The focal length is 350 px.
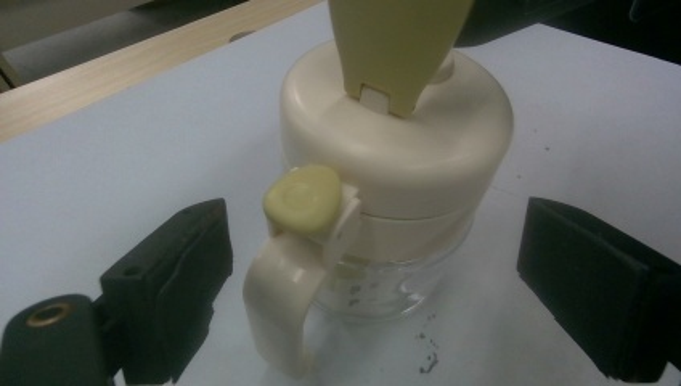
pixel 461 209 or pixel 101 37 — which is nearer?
pixel 461 209

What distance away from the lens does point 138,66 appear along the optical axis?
1.163ft

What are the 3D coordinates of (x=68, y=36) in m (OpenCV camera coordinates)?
(-1.033, -0.595, 1.311)

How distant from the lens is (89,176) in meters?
0.231

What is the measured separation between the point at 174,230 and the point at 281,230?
32 mm

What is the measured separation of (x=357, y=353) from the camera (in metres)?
0.171

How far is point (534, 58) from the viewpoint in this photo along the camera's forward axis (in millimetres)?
373

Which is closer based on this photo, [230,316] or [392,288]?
[392,288]

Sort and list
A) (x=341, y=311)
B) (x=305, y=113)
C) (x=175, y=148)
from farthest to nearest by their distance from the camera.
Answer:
(x=175, y=148) > (x=341, y=311) > (x=305, y=113)

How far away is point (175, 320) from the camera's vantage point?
0.220ft

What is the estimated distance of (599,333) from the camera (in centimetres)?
6.0

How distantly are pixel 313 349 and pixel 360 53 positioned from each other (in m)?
0.139

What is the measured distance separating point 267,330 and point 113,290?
64 millimetres

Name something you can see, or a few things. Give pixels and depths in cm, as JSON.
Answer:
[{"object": "pale yellow button", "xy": [304, 197], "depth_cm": 8.6}, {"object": "cream lid", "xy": [402, 137], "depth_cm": 9.9}]

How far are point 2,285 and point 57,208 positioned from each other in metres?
0.050

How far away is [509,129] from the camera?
0.109 meters

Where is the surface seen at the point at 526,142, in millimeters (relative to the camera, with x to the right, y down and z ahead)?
(150, -41, 281)

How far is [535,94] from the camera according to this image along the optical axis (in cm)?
32.8
